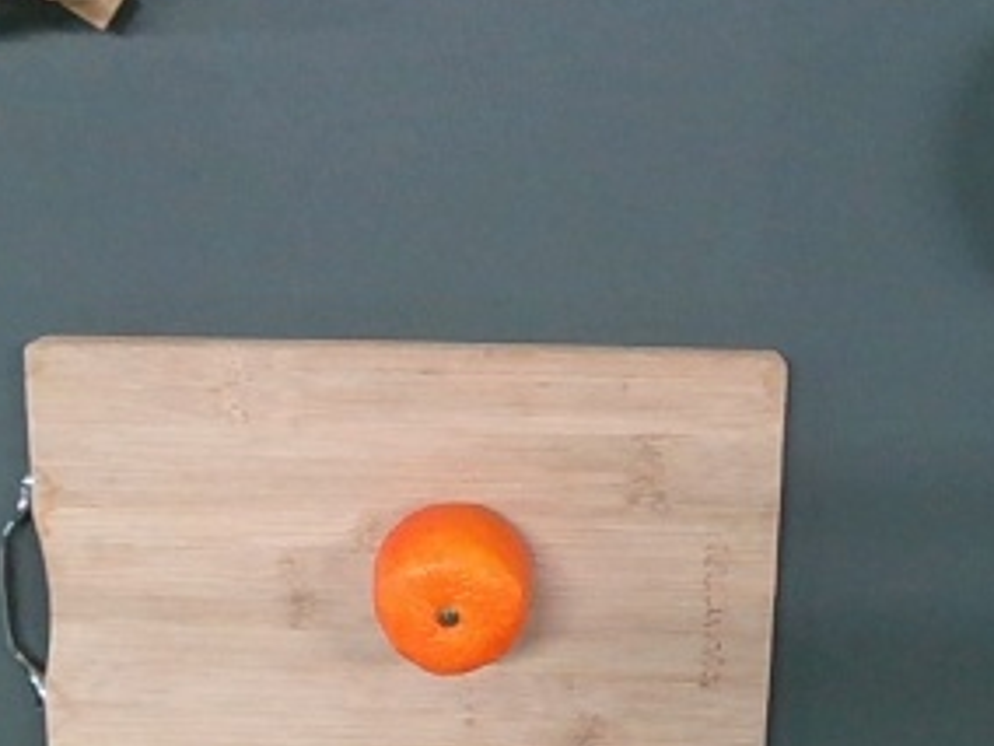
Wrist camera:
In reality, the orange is 2.5 inches wide.
